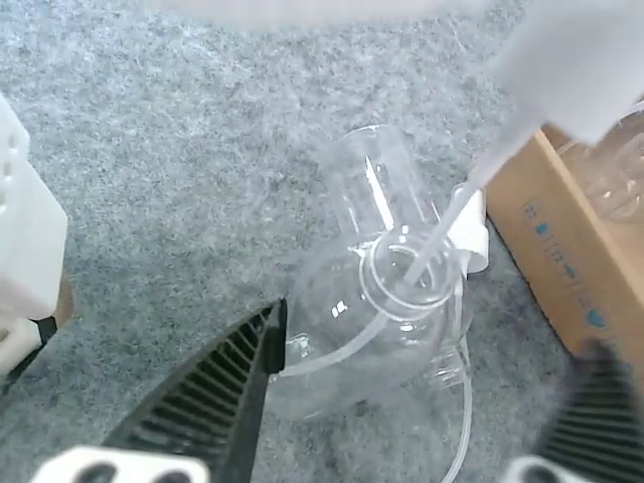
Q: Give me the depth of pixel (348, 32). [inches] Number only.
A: 11.0
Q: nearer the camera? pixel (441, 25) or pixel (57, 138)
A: pixel (57, 138)
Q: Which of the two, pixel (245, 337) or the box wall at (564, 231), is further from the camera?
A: box wall at (564, 231)
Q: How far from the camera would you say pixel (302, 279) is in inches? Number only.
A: 7.9
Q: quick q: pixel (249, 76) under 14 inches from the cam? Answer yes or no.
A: yes
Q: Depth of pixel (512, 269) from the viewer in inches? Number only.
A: 9.2
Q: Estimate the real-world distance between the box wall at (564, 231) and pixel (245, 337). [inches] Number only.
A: 5.9
